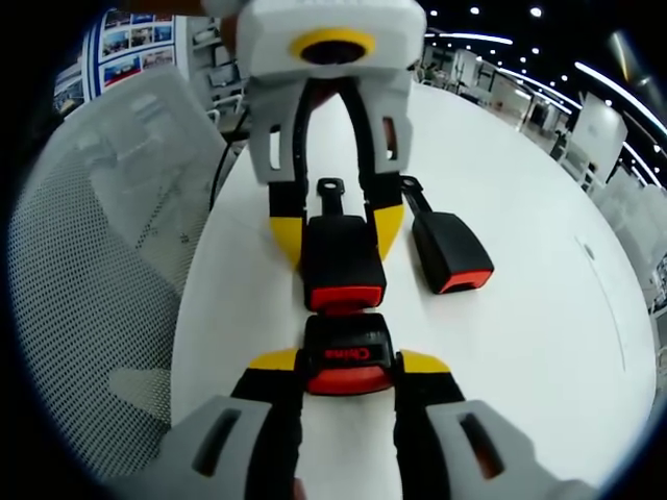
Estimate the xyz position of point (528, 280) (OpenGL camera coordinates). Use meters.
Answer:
(0.199, -0.026, -0.169)

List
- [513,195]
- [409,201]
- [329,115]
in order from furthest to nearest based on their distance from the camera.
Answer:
[329,115] → [513,195] → [409,201]

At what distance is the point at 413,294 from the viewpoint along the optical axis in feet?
0.52

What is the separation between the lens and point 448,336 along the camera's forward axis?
5.40 inches

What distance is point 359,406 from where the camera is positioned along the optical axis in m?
0.11

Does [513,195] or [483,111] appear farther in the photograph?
[483,111]

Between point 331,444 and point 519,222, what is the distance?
12.72 inches

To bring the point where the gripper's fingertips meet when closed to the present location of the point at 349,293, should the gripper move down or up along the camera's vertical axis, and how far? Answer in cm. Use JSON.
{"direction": "up", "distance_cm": 4.0}

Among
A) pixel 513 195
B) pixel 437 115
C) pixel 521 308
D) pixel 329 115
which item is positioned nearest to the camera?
pixel 521 308

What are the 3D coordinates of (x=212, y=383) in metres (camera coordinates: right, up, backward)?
(-0.083, -0.083, -0.108)

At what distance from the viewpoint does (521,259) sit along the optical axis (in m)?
0.19

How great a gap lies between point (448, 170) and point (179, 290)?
14.44 inches

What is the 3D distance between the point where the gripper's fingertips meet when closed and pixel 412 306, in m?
0.06

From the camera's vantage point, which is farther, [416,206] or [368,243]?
[416,206]

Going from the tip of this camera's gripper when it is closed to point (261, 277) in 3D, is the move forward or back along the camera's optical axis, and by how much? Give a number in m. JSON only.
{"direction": "forward", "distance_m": 0.034}

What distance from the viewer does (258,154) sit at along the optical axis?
11.0cm

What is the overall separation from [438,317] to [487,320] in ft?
0.15

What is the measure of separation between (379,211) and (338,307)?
0.215 feet

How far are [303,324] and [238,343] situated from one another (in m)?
0.05

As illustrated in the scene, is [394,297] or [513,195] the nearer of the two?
[394,297]

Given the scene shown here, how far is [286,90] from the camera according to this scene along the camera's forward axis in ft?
0.29

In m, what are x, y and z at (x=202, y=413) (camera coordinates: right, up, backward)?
(-0.043, -0.050, -0.046)

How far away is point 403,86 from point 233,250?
0.577ft

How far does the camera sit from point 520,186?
0.29m

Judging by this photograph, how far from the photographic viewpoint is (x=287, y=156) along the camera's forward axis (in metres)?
0.11

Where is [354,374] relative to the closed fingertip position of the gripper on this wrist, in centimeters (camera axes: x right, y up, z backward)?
(0.3, 0.2, 2.5)

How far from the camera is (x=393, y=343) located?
5.30 inches
